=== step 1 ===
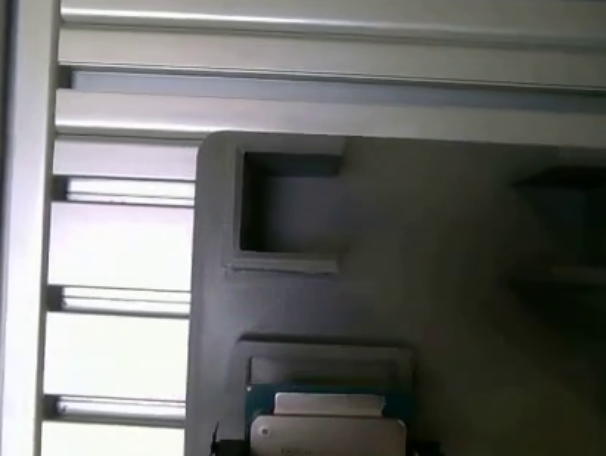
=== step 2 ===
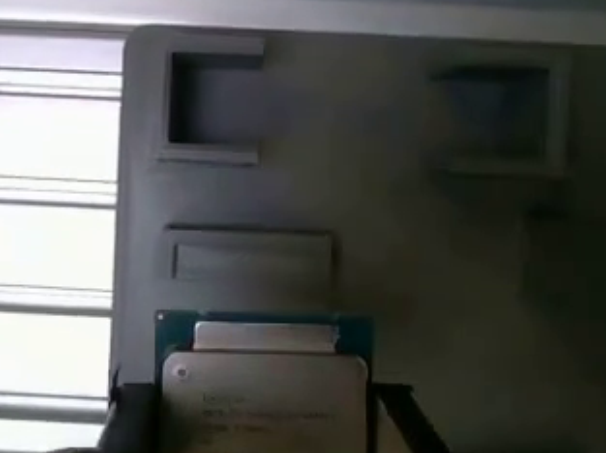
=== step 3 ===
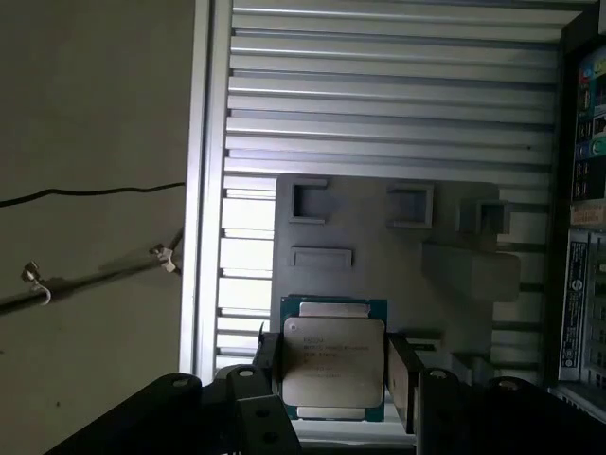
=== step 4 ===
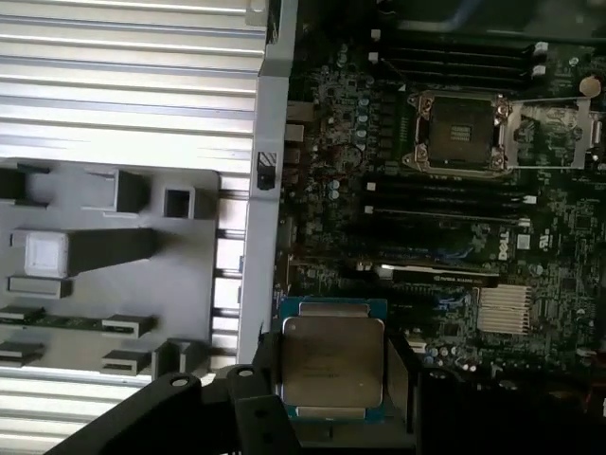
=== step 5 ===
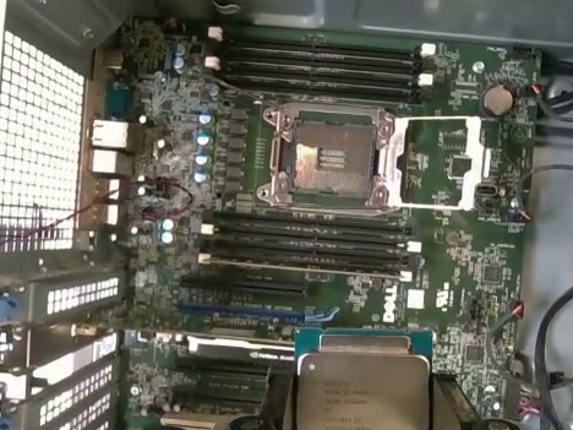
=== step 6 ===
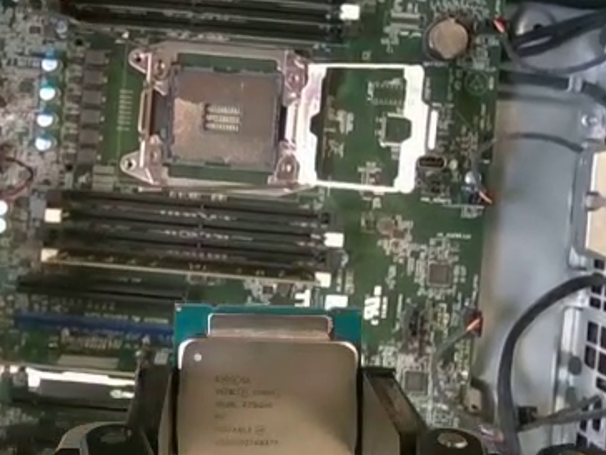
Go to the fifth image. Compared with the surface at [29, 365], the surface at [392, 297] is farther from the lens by 9 cm.
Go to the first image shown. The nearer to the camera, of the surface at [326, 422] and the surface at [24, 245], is the surface at [326, 422].
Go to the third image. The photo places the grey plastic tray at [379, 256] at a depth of 36 cm.
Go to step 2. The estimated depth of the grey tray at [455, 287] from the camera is 28 cm.
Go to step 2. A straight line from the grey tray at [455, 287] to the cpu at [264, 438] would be 14 cm long.
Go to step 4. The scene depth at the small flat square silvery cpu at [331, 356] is 16 cm.
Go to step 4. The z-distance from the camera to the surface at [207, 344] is 37 cm.
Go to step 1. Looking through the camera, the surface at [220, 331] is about 20 cm away.
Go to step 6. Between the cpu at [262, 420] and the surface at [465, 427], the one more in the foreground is the cpu at [262, 420].
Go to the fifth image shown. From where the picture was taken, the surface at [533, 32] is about 32 cm away.
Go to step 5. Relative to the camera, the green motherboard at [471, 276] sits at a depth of 34 cm.
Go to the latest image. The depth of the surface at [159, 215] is 34 cm.
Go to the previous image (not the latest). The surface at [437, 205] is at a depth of 34 cm.
